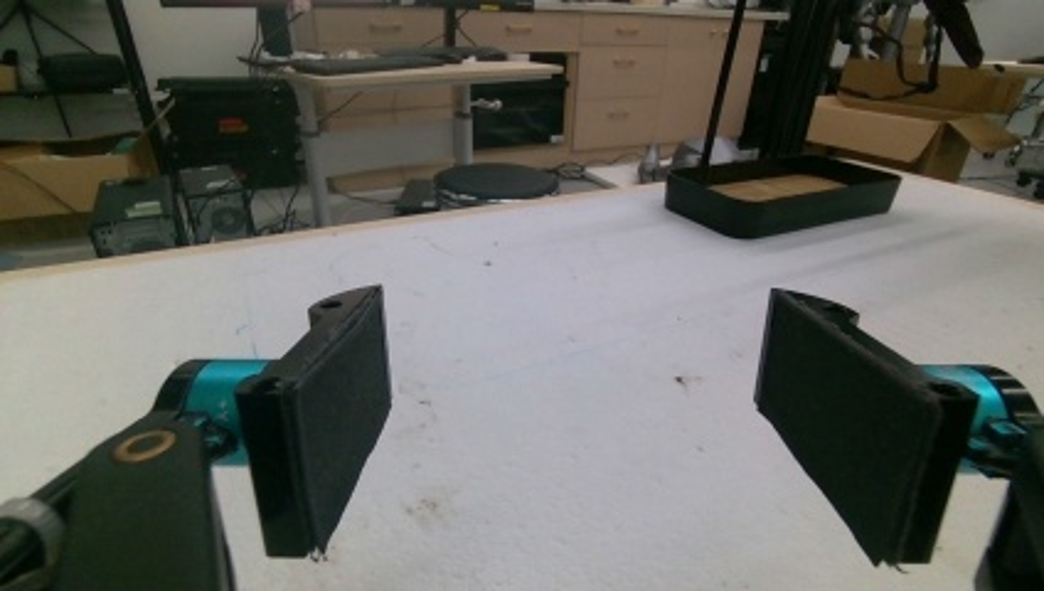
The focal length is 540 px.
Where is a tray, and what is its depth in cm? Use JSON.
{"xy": [727, 200], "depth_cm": 40.3}
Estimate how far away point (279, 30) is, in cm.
153.2
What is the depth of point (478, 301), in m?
0.308
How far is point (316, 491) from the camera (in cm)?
7.1
